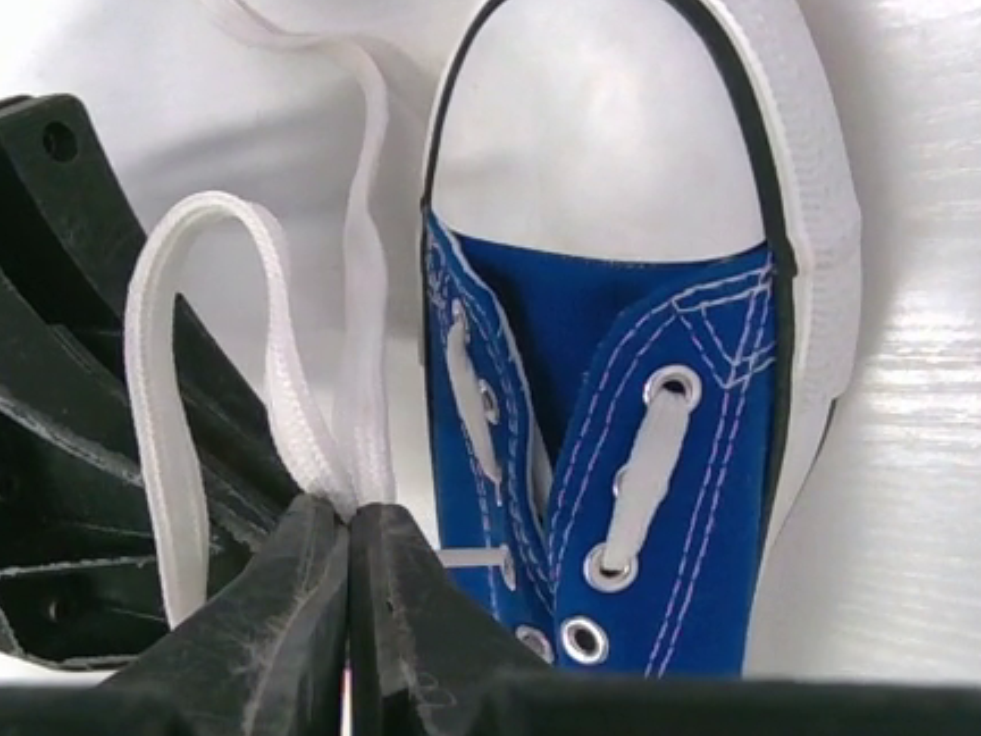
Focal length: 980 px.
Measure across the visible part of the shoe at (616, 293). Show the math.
Real span: about 8.1 cm
Endpoints: (428, 293), (859, 293)
Span in pixels = 859 - 428 = 431 px
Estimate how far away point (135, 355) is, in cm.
15.9
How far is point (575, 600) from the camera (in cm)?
17.9
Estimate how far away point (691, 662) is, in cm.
17.8
